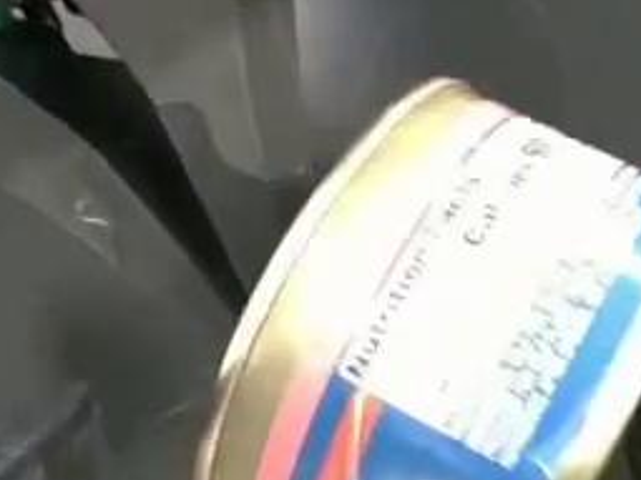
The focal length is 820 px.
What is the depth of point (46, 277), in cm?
21.9
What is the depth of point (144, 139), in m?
0.138
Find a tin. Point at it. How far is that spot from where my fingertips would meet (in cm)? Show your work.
Where the fingertips would meet: pixel (385, 422), depth ≈ 10.9 cm
Tin: pixel (468, 302), depth ≈ 10.0 cm
Ahead = object depth - fingertip depth = 10.0 - 10.9 = -0.9 cm
Right of the fingertips ≈ 0.9 cm
Down from the fingertips ≈ -1.6 cm
Straight-line distance = sqrt(ahead^2 + right^2 + down^2) = sqrt((-0.9)^2 + 0.9^2 + (-1.6)^2) = 2.0 cm
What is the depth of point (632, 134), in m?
0.189
